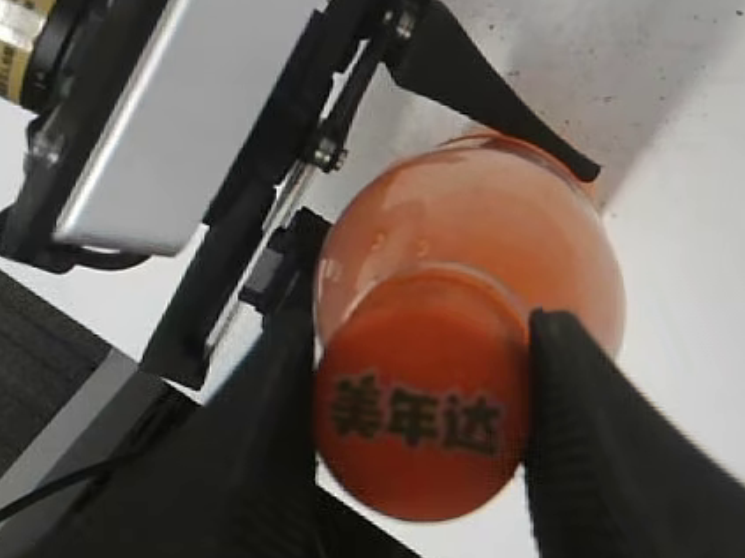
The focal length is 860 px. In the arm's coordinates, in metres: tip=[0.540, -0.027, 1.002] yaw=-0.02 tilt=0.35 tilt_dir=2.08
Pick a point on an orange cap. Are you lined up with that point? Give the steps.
Orange cap: pixel (425, 414)
Spot straight below the gripper: (425, 381)
Gap right in the image ≈ 0.002 m
Gap up in the image ≈ 0.000 m
Image right, in the arm's axes = (cos(yaw), sin(yaw)) = (cos(-0.02), sin(-0.02)) = (1.000, -0.020)
Image up, in the arm's axes = (-sin(yaw), cos(yaw)) = (0.020, 1.000)
Move = gap right × image right + gap up × image up = 0.002 × (1.000, -0.020) + 0.000 × (0.020, 1.000) = (0.002, 0.000) m
Goal = tip + move = (0.540, -0.027) + (0.002, 0.000) = (0.542, -0.027) m
Distance to move = √(0.002² + 0.000²) = 0.002 m
Lined up (within 0.02 m)? 0.002 < 0.02, so yes
